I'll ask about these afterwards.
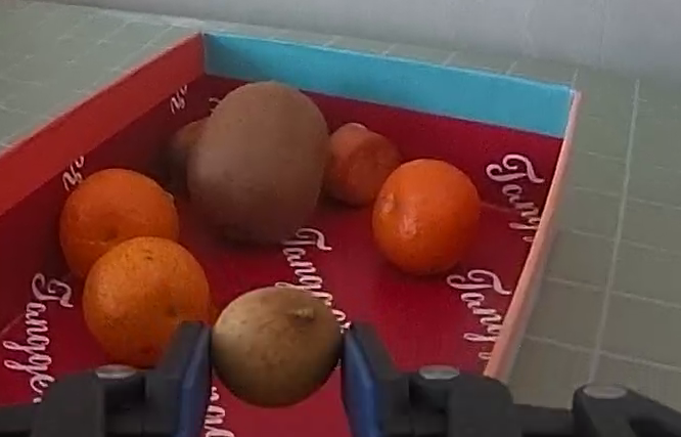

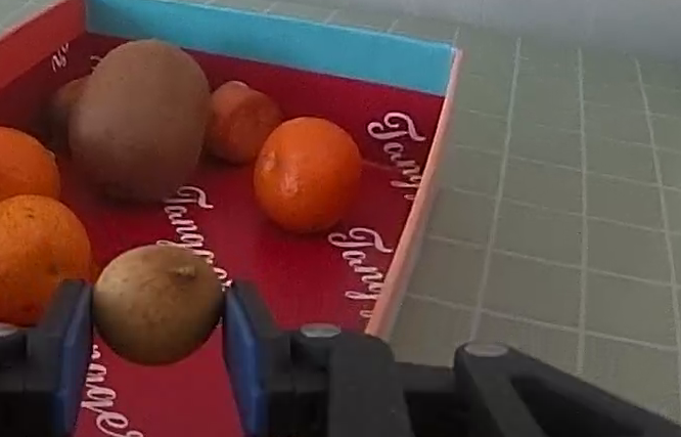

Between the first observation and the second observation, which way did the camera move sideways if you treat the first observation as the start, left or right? right
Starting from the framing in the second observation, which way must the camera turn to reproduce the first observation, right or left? left
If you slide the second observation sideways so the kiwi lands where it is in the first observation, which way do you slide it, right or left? right
